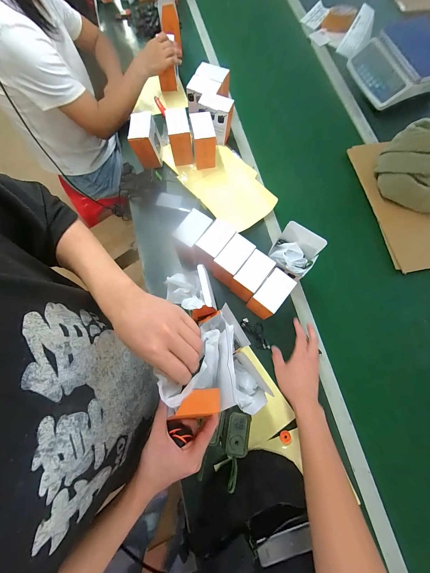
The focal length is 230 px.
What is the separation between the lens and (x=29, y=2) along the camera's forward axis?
1.815 ft

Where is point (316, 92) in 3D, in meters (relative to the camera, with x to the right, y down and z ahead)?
(0.530, -1.011, 1.189)

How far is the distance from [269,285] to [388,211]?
0.517 metres

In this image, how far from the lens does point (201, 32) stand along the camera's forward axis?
3.376 ft

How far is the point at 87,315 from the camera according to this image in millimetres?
281

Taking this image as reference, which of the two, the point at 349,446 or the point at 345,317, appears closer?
the point at 349,446

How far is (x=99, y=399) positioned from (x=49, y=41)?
34.86 inches

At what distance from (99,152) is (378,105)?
1.053 metres

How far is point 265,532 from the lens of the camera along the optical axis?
0.457 meters

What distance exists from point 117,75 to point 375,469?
5.816 ft

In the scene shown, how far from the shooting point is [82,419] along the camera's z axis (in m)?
0.217

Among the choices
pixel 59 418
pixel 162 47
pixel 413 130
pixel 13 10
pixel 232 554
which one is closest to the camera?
pixel 59 418

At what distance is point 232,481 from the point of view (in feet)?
1.455

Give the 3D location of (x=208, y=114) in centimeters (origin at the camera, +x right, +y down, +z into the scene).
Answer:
(-1.8, -51.1, 67.7)

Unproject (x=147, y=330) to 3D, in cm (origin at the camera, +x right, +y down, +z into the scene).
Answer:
(-7.1, 4.7, 23.9)

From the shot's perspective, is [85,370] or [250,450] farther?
[250,450]

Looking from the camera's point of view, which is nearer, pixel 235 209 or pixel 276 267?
pixel 276 267

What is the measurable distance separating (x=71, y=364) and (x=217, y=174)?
2.189ft

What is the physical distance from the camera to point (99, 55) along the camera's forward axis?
31.17 inches

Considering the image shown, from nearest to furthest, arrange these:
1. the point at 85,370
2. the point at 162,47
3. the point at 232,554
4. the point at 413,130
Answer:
1. the point at 85,370
2. the point at 232,554
3. the point at 413,130
4. the point at 162,47

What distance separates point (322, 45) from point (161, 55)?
0.762 m

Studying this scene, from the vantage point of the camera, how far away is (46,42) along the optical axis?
586 millimetres

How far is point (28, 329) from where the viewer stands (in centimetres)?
19.1
